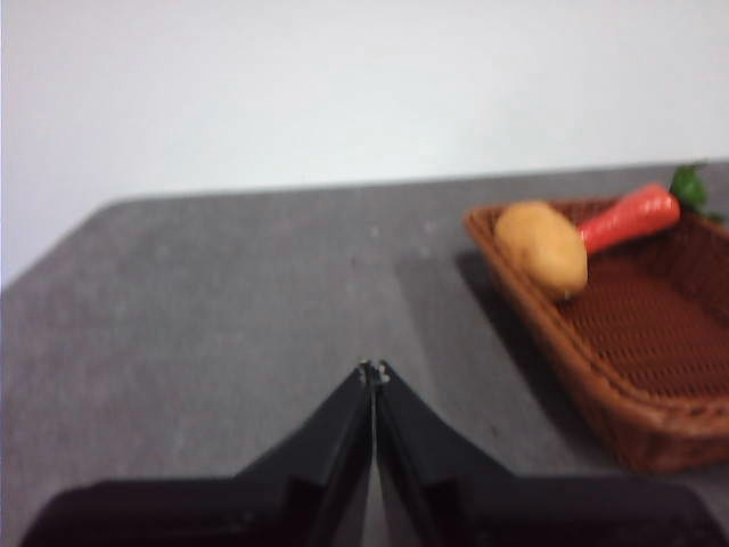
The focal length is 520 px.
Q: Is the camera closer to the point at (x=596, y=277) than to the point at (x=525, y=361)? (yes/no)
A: No.
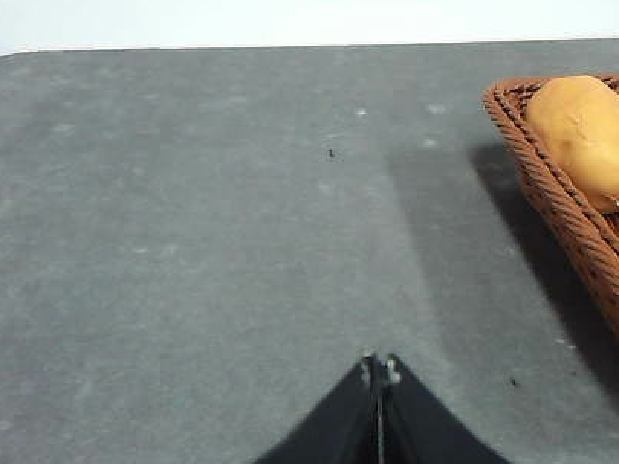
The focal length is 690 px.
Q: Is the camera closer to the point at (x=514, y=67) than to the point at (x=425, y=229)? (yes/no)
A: No.
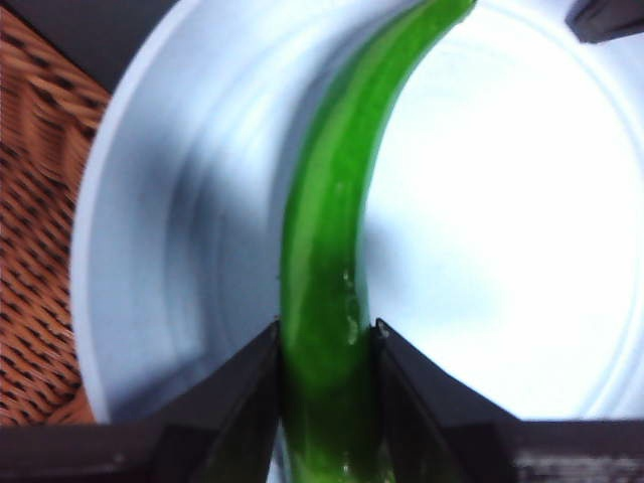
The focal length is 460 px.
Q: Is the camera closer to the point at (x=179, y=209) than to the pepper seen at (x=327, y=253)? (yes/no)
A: No.
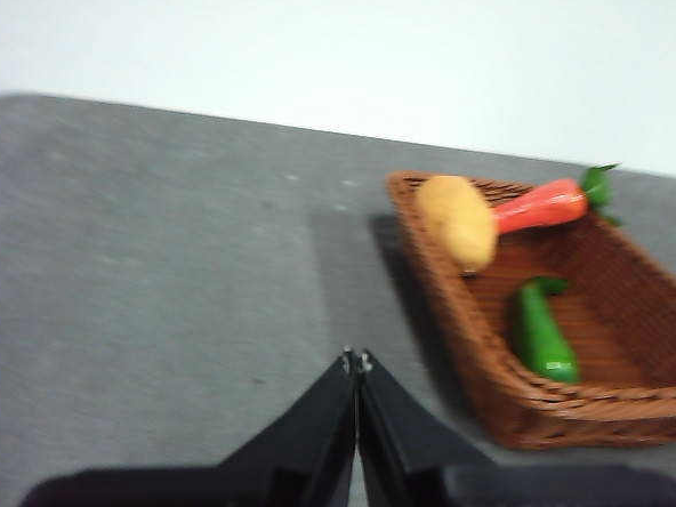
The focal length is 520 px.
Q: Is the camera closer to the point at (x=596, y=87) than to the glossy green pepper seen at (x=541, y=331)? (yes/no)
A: No.
